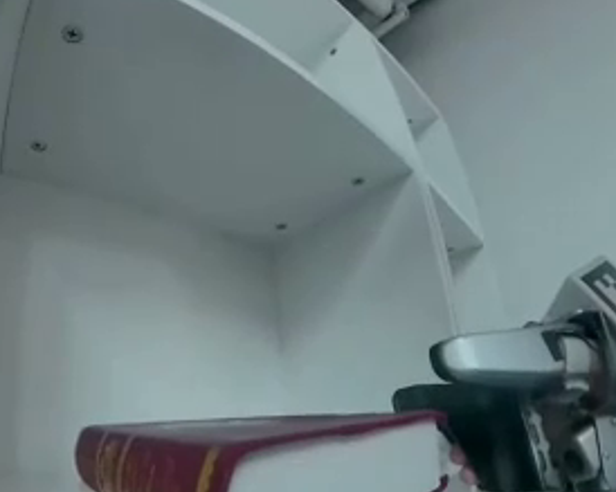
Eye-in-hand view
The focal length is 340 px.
1. Give me the range from the camera to the spot at column 495, row 138. Give it in meters. Answer in JSON.
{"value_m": 0.944}
2. Work out how much farther the spot at column 538, row 241 lies from the camera than the spot at column 378, row 122 does. Give it in meters. Answer in JSON.
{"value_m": 0.327}
3. Between the spot at column 306, row 313 and the spot at column 28, row 259, which is nearer the lens? Answer in JSON.
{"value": "spot at column 28, row 259"}
4. Give me the depth of the spot at column 21, row 344. Give it in meters. Answer in JSON.
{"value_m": 0.225}
5. How far away does the spot at column 66, row 443 sit from the point where this was shot (meters)? Answer in JSON.
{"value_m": 0.216}
